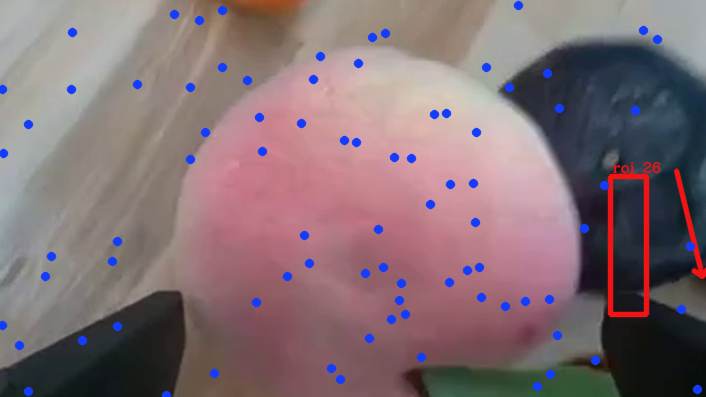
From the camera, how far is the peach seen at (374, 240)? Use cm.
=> 9 centimetres.
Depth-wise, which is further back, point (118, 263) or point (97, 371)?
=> Point (118, 263).
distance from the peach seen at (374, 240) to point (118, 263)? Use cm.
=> 8 centimetres.
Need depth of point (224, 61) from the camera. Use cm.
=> 17 centimetres.
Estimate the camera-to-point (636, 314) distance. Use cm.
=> 10 centimetres.
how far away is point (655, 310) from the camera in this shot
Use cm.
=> 10 centimetres.
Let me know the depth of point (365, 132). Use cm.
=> 9 centimetres.
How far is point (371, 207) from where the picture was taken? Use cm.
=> 9 centimetres.
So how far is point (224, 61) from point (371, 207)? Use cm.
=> 9 centimetres.
